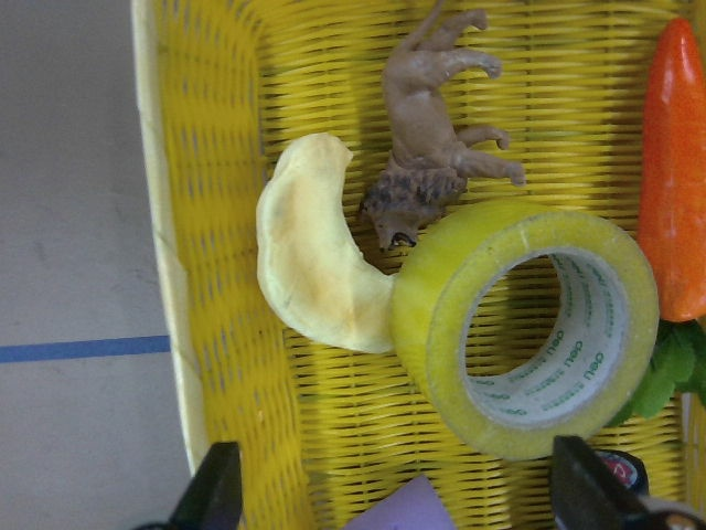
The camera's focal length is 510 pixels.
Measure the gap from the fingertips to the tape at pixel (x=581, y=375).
12.8 centimetres
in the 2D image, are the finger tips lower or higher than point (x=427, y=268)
Lower
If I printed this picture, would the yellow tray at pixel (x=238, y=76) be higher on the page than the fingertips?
Yes
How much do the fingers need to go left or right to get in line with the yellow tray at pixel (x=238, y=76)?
Left by 7.0 centimetres
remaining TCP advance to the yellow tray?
10.5 centimetres
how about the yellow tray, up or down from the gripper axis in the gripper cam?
Up
